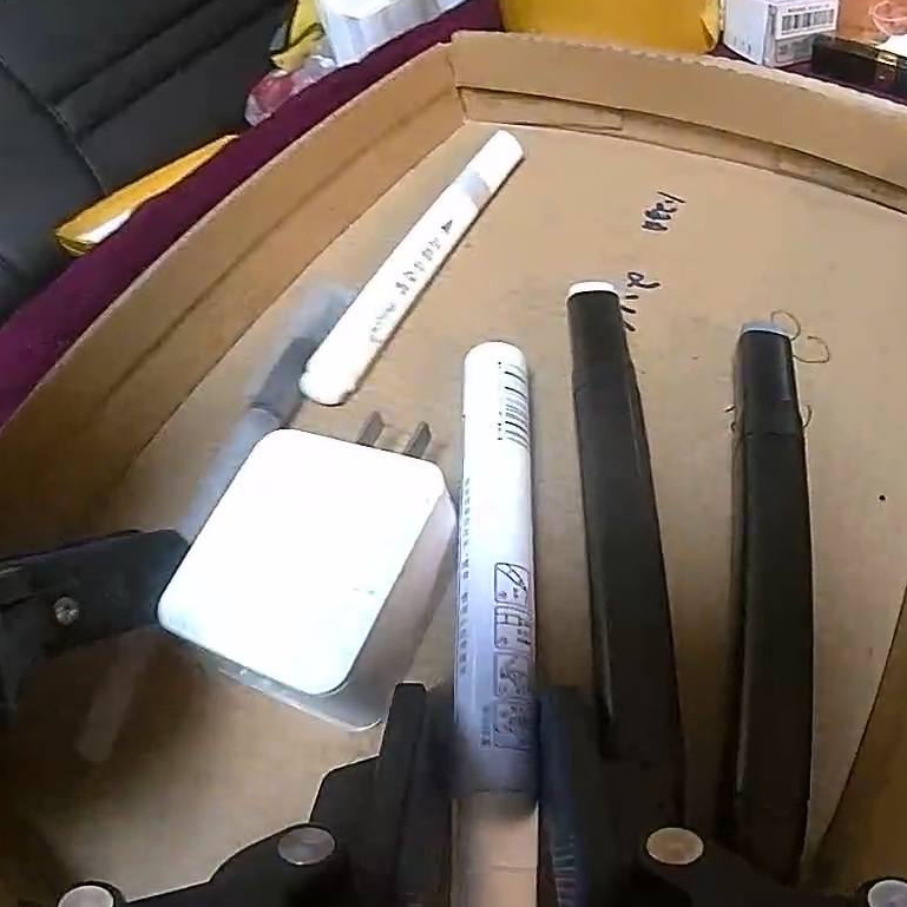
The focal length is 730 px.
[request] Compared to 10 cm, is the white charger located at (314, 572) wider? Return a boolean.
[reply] False
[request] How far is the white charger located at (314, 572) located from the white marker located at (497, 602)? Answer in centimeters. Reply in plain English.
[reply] The white charger located at (314, 572) and the white marker located at (497, 602) sit about 3 cm from each other.
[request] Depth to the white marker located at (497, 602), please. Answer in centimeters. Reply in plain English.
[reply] The depth at the white marker located at (497, 602) is 13 cm.
